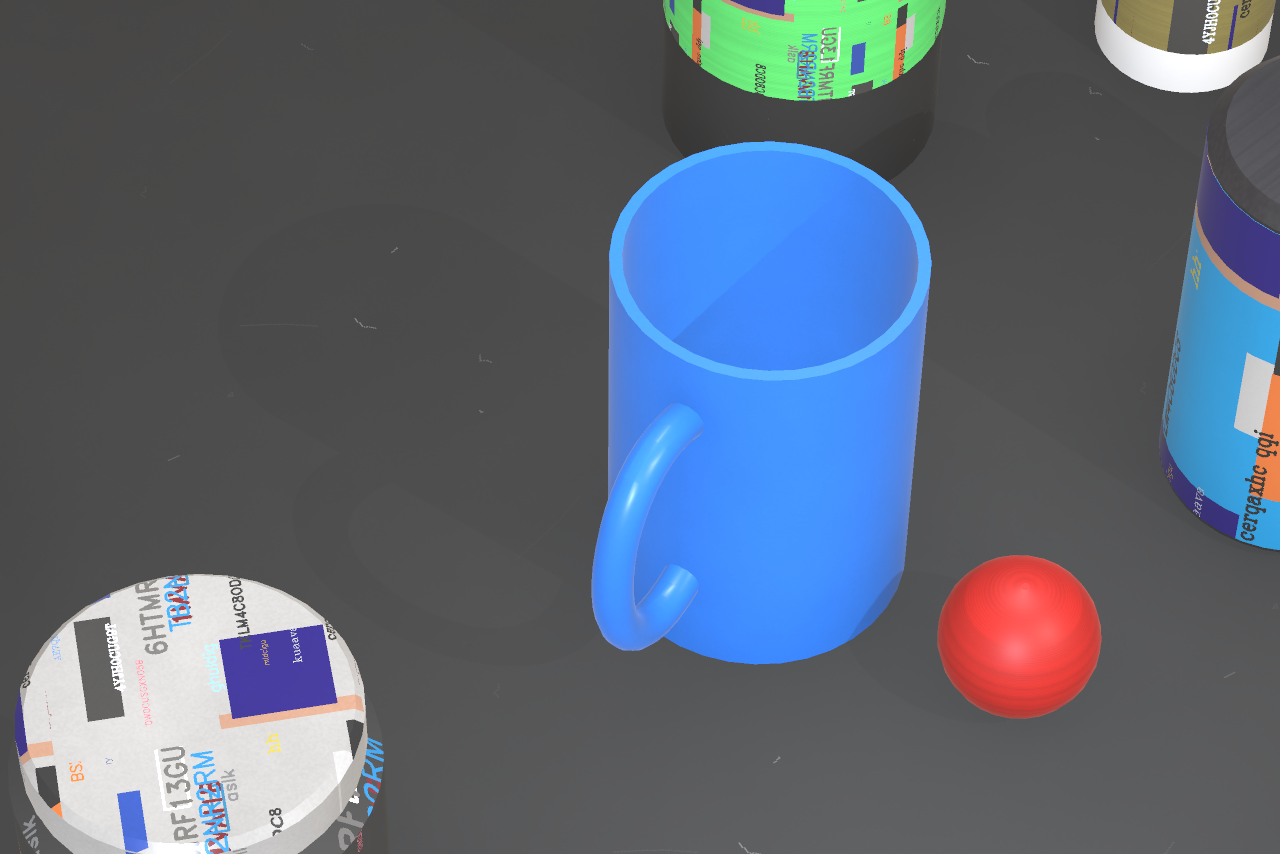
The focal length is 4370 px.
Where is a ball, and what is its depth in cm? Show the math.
Pixel: (1019, 636)
Edges: (961, 579), (1077, 694)
Size in the image = sqrt((1077 - 961)^2 + (694 - 579)^2) = 163 px
True size ≈ 3.9 cm
Distance = focal length * true size / size in the image = 4370 * 3.9 / 163 = 104.6 cm
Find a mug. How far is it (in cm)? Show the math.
Pixel: (753, 450)
Edges: (734, 661), (780, 142)
Size in the image = sqrt((780 - 734)^2 + (661 - 142)^2) = 521 px
True size ≈ 13.1 cm
Distance = focal length * true size / size in the image = 4370 * 13.1 / 521 = 109.9 cm
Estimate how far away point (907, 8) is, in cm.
114.1
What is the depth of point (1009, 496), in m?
1.119
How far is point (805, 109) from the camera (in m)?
1.156
